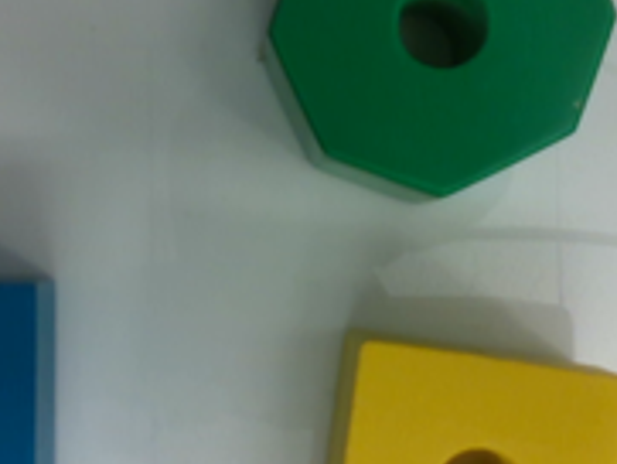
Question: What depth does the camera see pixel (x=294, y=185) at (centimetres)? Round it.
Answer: Maybe 22 centimetres.

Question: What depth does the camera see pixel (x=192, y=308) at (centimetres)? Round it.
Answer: Maybe 22 centimetres.

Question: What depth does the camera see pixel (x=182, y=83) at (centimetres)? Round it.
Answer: Maybe 22 centimetres.

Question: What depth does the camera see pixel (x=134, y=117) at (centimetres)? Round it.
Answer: Maybe 22 centimetres.

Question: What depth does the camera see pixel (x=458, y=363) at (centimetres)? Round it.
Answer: Maybe 19 centimetres.

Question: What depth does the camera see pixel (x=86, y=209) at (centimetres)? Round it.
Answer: Maybe 22 centimetres.

